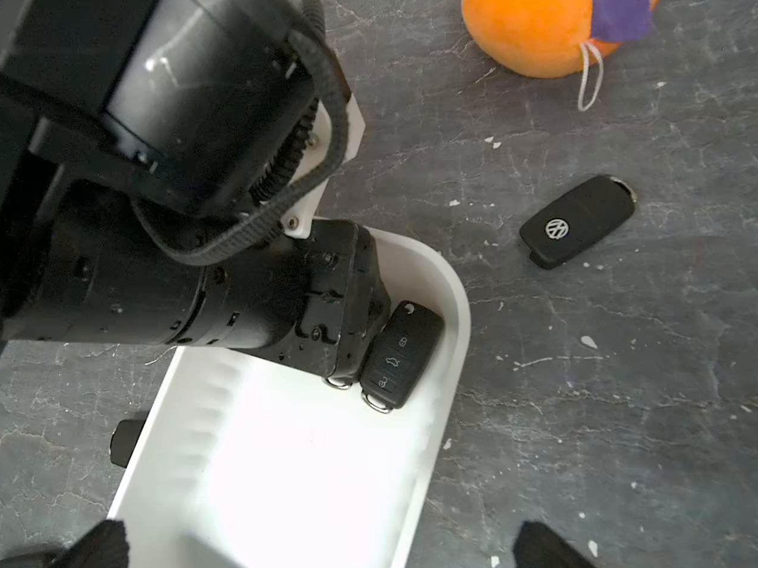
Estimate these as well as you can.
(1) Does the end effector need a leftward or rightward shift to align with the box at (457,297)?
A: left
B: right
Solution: B
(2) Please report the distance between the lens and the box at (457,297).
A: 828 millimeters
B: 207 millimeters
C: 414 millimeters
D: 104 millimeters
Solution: B
